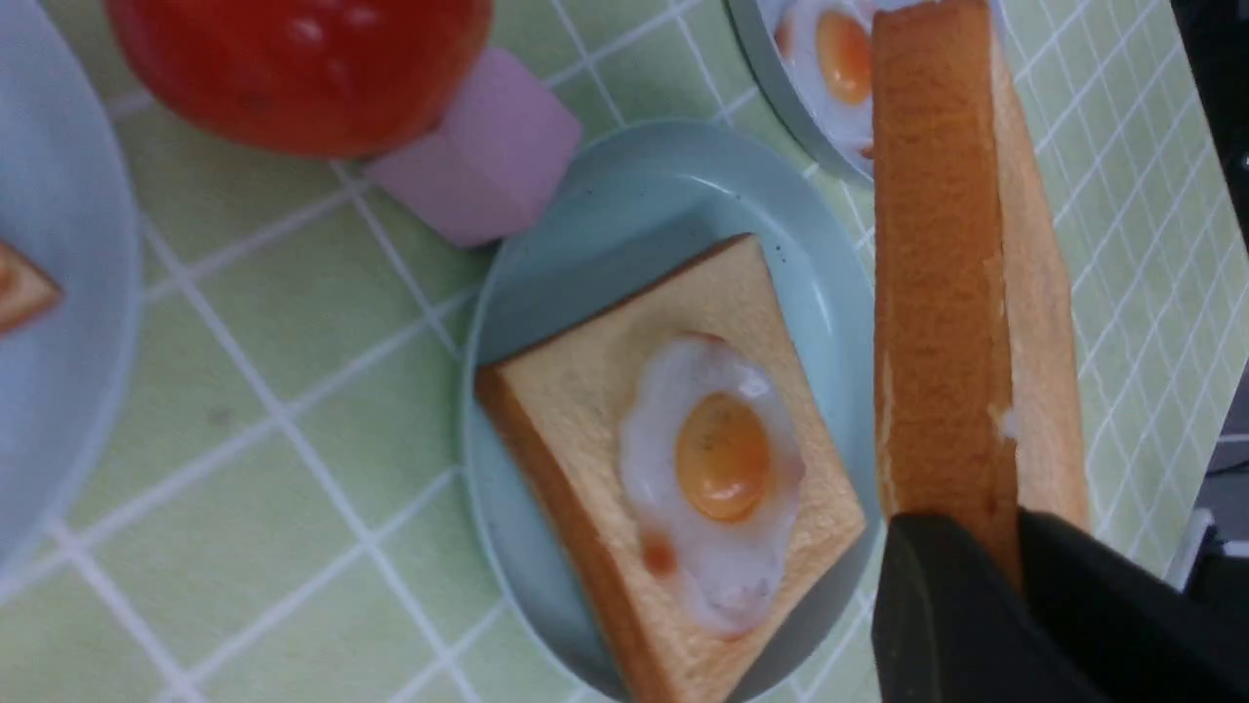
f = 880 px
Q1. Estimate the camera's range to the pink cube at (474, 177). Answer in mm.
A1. around 209 mm

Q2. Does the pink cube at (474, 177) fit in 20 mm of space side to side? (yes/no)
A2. no

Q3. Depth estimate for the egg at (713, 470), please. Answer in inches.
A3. around 9.6 in

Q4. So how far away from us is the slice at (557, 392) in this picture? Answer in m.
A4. around 0.226 m

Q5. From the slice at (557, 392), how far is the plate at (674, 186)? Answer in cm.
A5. around 9.5 cm

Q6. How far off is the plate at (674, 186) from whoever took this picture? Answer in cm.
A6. around 28.7 cm

